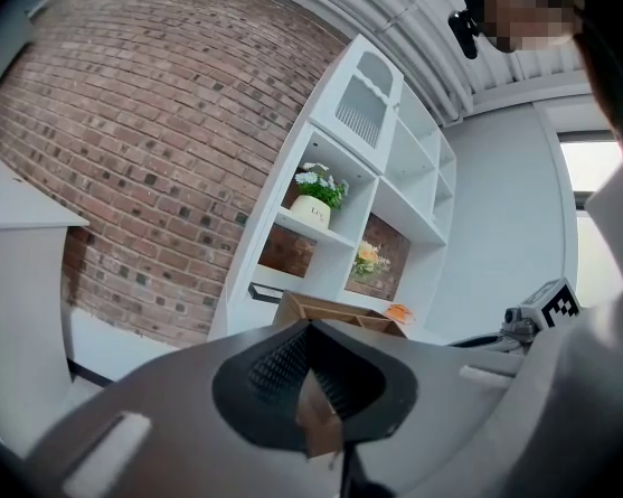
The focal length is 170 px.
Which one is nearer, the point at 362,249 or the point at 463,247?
the point at 362,249

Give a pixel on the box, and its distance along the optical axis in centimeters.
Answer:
[338,312], 22.5 centimeters

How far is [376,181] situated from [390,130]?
0.231 m

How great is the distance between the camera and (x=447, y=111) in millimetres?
984

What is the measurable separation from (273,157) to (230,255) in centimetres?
44.6

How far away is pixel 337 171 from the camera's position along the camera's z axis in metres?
0.549

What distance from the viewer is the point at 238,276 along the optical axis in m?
0.356

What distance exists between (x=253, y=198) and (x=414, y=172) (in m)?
0.884

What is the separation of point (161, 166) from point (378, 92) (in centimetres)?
85.6

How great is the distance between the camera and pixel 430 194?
2.394 ft

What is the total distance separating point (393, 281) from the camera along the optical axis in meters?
1.150

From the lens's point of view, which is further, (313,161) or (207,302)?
(207,302)

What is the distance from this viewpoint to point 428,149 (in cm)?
78.5

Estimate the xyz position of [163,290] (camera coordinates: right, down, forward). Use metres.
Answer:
(-0.558, 0.166, 0.513)

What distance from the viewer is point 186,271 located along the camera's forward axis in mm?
550

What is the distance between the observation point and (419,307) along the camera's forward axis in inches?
34.65

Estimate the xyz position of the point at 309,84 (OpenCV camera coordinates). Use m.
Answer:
(-0.010, -0.861, 0.658)

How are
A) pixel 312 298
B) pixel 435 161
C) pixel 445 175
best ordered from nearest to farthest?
1. pixel 312 298
2. pixel 435 161
3. pixel 445 175
